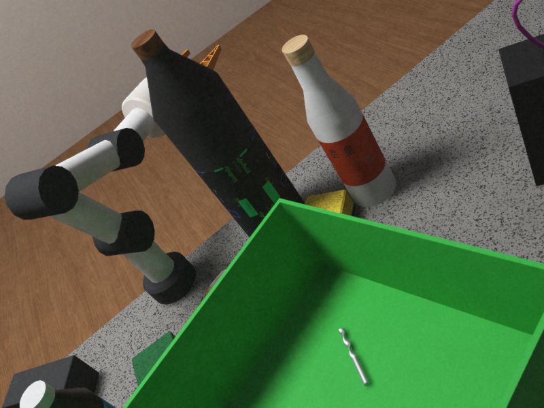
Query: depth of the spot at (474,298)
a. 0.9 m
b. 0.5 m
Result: b.
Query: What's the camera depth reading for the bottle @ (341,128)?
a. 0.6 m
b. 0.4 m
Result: a.
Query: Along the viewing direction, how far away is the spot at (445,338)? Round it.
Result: 0.5 m
